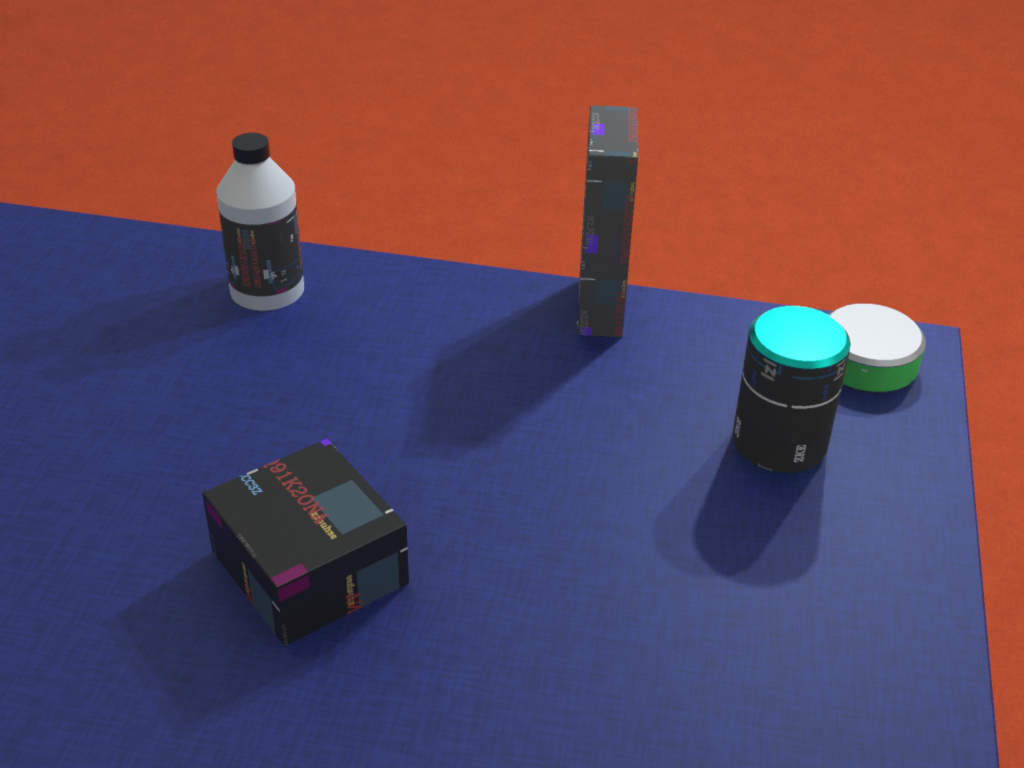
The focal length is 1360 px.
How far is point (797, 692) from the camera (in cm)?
87.6
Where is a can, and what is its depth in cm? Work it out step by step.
Pixel: (790, 389)
Edge pixels: (777, 472), (805, 307)
Size in the image = √((805 − 777)² + (472 − 307)²) = 167 px
Actual size ≈ 12.7 cm
Distance = focal length × actual size / size in the image = 1360 × 12.7 / 167 = 103.4 cm
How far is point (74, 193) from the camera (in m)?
2.805
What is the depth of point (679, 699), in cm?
87.0
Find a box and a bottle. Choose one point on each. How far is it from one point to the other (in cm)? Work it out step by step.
Box: pixel (607, 219), depth ≈ 109.2 cm
Bottle: pixel (260, 228), depth ≈ 113.4 cm
Difference in the image plane ≈ 28.7 cm
Depth difference = 113.4 − 109.2 = 4.2 cm
Total distance = √(difference in the image plane² + depth difference²) = √(28.7² + 4.2²) = 29.0 cm
